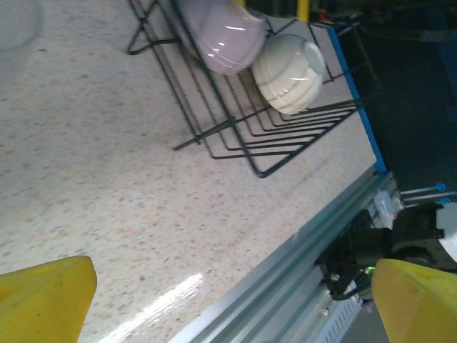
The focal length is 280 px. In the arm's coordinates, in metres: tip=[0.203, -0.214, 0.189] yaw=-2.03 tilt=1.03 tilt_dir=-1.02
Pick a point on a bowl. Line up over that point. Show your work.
Bowl: pixel (289, 66)
Where the gripper would land: (86, 269)
Gap right in the picture ≈ 0.180 m
Gap up in the picture ≈ 0.247 m
Picture right, in the arm's axes = (cos(yaw), sin(yaw)) = (cos(-2.03), sin(-2.03)) = (-0.443, -0.896)
Picture up, in the arm's axes = (-sin(yaw), cos(yaw)) = (0.896, -0.443)
Move = gap right × picture right + gap up × picture up = 0.180 × (-0.443, -0.896) + 0.247 × (0.896, -0.443) = (0.142, -0.271) m
New position = tip + move = (0.203, -0.214) + (0.142, -0.271) = (0.345, -0.485) m
Distance to move = √(0.142² + (-0.271)²) = 0.306 m
Lined up to begin with (within 0.02 m)? 0.306 ≥ 0.02, so no
